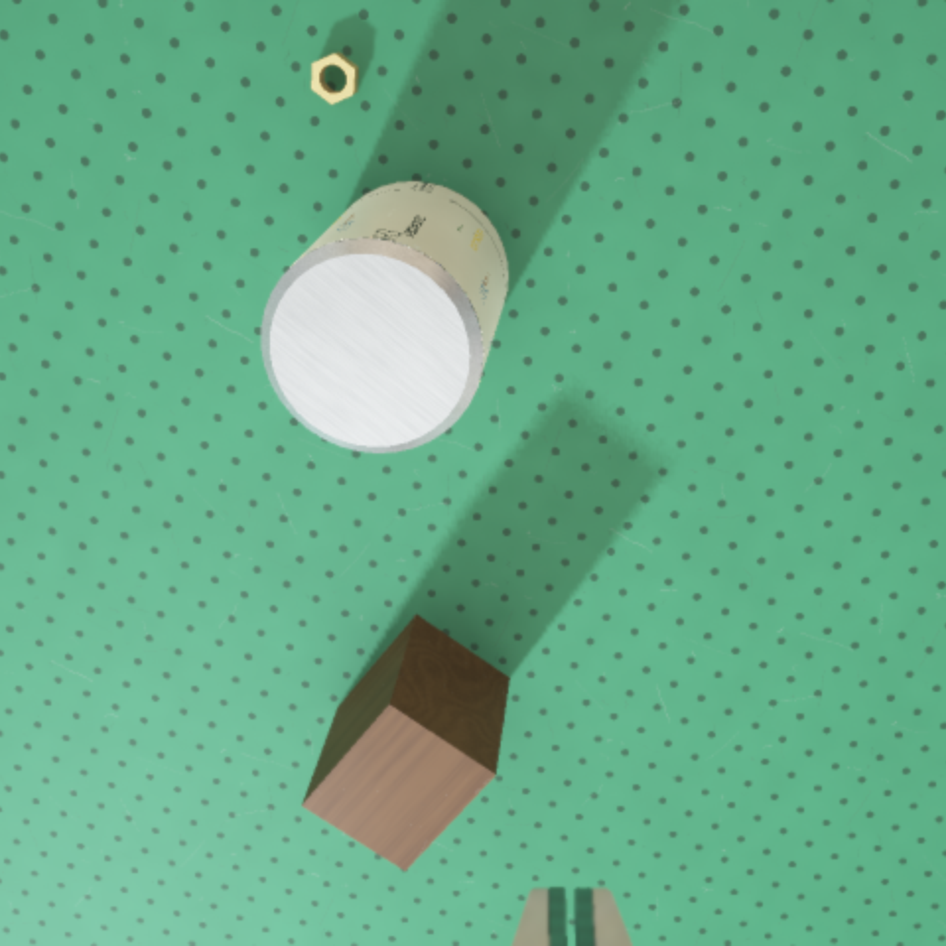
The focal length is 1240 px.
left/right distance from the fingertips to the can
(Unit: millimetres)
Answer:
53 left
How far to the left or right of where the gripper is pointing is the nut in millimetres?
Answer:
87 left
Along the approach direction, how far must the gripper still advance to reach the block in millimetres? Leave out the unit.
Answer:
318
How far does the hand need to go straight ahead to be even with the nut in millimetres? Leave out the unit.
Answer:
379
